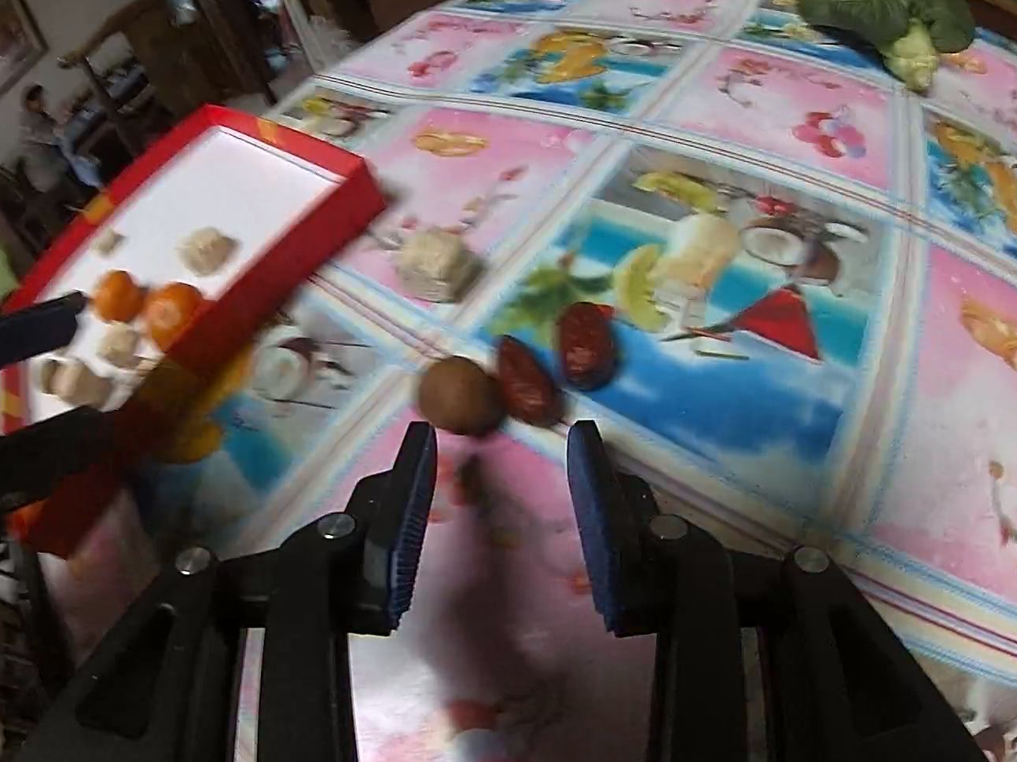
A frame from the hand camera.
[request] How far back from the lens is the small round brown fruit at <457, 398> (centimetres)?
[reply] 13.4
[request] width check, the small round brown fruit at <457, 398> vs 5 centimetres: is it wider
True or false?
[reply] false
